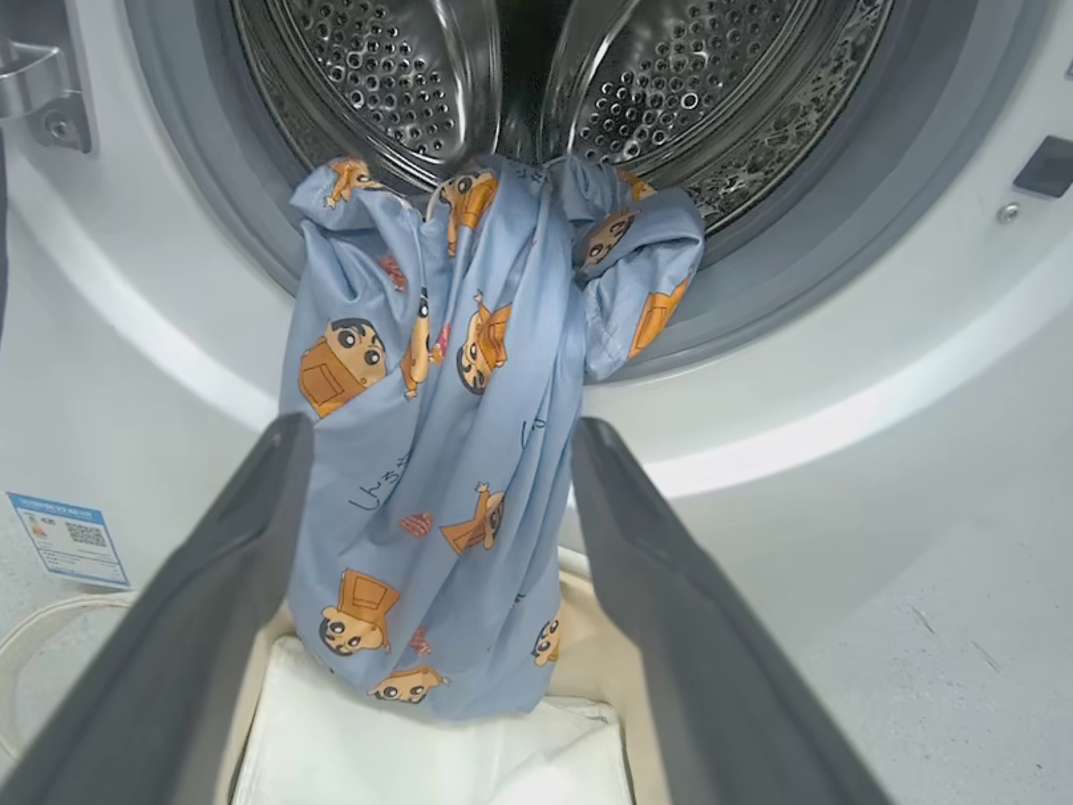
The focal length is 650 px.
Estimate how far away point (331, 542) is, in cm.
36.2
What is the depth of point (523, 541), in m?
0.369
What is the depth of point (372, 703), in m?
0.430
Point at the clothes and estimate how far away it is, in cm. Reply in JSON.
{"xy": [446, 432], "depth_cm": 34.0}
